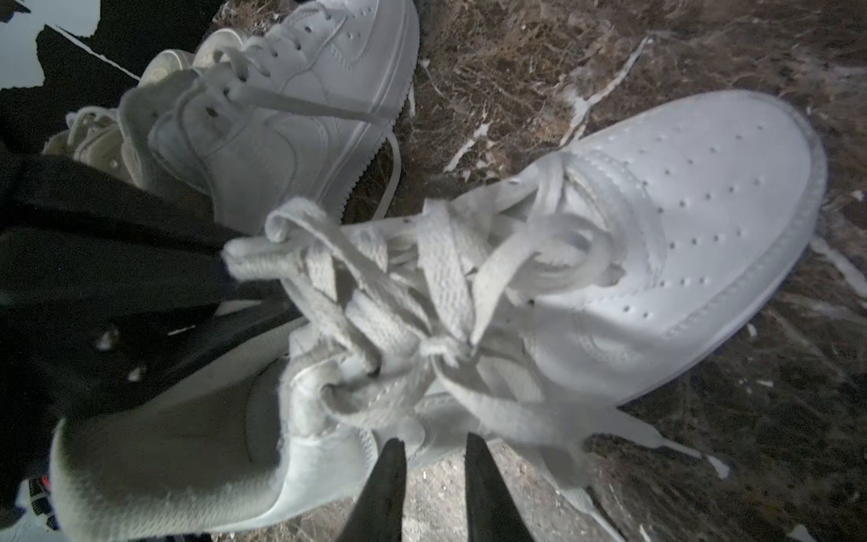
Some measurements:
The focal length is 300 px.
For the fingertips to be even with the white sneaker at [679, 225], the arm must advance 0.032 meters.
Measured left/right from the fingertips, the white sneaker at [679, 225] sits 0.079 meters right.
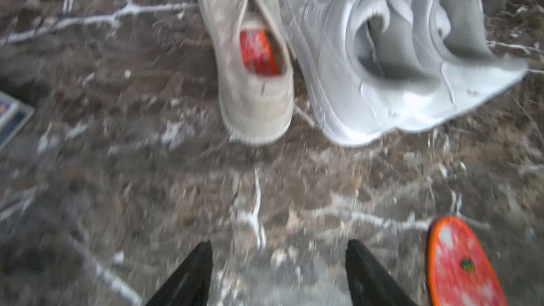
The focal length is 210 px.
For the fingertips to be even with the loose insole, the arm must advance 0.074 meters.
Measured left/right from the fingertips, the loose insole sits 0.199 meters right.
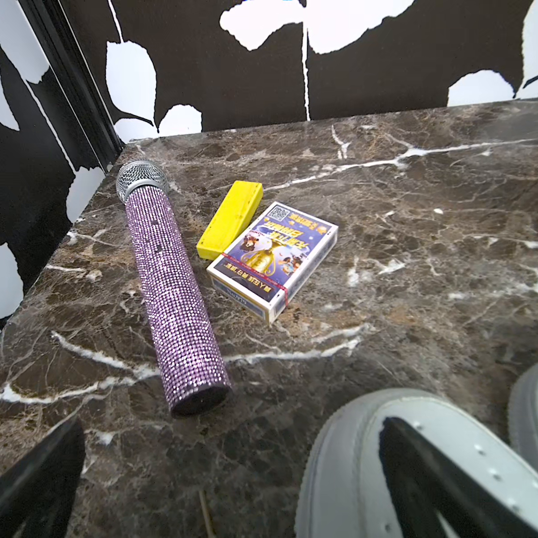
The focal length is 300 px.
For the fingertips to be even with the purple rhinestone microphone, the arm must advance 0.105 meters.
Measured left/right from the fingertips, the yellow block sits 0.003 meters right.
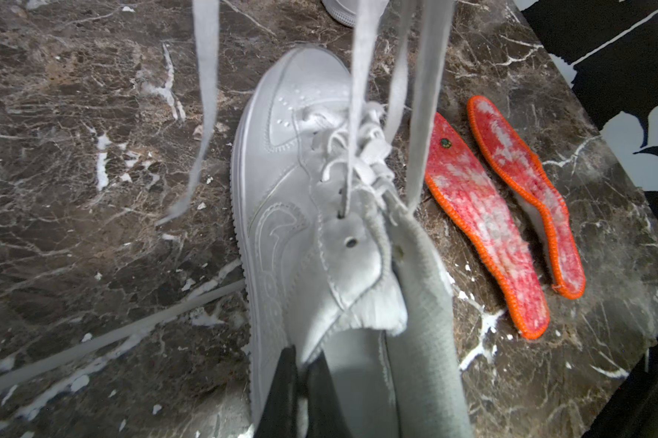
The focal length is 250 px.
For the fingertips to be even with the white shoe at [285, 185], the arm must advance 0.069 meters.
Measured left/right from the fingertips, the white shoe at [285, 185] sits 0.006 meters left.
